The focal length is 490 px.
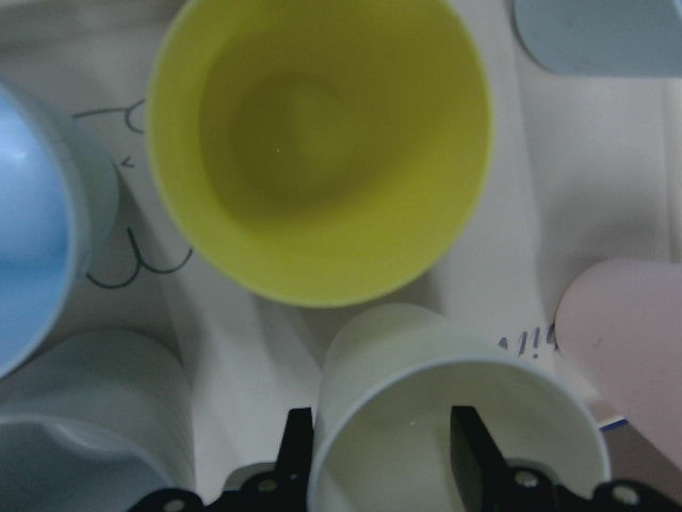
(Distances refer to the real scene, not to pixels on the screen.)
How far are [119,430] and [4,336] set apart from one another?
3.8 centimetres

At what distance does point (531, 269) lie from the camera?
218 mm

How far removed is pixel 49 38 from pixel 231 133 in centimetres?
6.6

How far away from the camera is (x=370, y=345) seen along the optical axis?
164 millimetres

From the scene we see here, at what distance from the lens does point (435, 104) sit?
12.7cm

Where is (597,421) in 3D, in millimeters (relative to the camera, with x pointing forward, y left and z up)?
(239, -122, -79)

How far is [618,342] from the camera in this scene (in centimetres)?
17.8

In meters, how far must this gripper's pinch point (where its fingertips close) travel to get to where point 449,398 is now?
0.05

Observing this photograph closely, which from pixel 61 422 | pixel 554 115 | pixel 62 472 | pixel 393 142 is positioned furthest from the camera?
pixel 554 115

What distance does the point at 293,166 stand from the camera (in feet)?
0.61

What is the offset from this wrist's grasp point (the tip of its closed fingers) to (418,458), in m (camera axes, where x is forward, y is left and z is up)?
(0.031, -0.016, -0.020)

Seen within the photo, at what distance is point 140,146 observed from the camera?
0.18 meters

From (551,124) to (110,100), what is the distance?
17.1 centimetres

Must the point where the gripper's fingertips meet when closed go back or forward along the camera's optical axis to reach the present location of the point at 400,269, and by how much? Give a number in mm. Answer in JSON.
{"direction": "back", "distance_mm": 39}

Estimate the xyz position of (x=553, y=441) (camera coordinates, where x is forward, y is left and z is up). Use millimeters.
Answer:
(164, -70, -61)

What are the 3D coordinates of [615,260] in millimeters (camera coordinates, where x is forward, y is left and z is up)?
(218, -120, -1)

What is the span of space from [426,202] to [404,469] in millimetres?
109

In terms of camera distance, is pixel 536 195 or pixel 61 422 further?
pixel 536 195

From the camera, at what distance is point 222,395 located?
204 millimetres

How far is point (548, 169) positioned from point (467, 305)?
0.221 feet

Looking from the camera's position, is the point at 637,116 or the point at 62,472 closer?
the point at 62,472

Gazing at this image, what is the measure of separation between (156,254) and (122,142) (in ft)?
0.14

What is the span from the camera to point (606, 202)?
0.22m

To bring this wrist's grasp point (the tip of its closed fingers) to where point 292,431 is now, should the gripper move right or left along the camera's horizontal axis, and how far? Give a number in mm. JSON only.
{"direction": "left", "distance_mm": 27}

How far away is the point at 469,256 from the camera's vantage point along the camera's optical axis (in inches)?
8.30

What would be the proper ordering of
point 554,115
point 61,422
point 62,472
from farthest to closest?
1. point 554,115
2. point 62,472
3. point 61,422

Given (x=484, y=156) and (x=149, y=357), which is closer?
(x=484, y=156)
